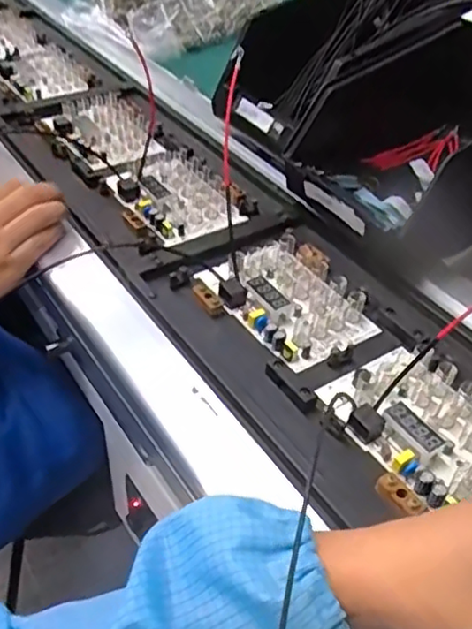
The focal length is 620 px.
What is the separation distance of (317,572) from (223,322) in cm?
24.9

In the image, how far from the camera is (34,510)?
604mm

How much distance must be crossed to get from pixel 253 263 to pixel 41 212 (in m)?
0.184

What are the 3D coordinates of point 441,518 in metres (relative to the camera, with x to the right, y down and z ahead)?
(0.096, 0.096, 0.287)

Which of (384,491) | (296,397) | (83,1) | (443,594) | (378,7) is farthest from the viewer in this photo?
(83,1)

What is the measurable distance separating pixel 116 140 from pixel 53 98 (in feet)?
0.432

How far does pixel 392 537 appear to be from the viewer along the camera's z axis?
286mm

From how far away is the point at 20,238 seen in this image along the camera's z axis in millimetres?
523

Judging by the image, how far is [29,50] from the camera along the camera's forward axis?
86.9 centimetres

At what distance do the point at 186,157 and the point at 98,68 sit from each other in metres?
0.266

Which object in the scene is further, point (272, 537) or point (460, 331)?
point (460, 331)

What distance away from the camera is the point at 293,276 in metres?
0.521

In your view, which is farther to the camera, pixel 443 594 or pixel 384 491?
pixel 384 491

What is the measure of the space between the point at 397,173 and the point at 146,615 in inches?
19.87

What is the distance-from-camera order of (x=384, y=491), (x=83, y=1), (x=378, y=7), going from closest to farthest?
(x=384, y=491) < (x=378, y=7) < (x=83, y=1)

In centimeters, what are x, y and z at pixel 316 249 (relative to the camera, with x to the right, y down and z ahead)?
(7.1, -5.7, 54.4)

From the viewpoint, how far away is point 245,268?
53.7 centimetres

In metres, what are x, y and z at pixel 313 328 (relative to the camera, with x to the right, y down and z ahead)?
(0.060, 0.011, 0.481)

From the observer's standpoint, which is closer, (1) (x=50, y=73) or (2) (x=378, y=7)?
(2) (x=378, y=7)

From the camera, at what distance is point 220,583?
27.3cm

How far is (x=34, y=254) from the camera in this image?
1.735ft

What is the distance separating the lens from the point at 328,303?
0.496 m

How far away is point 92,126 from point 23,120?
84mm
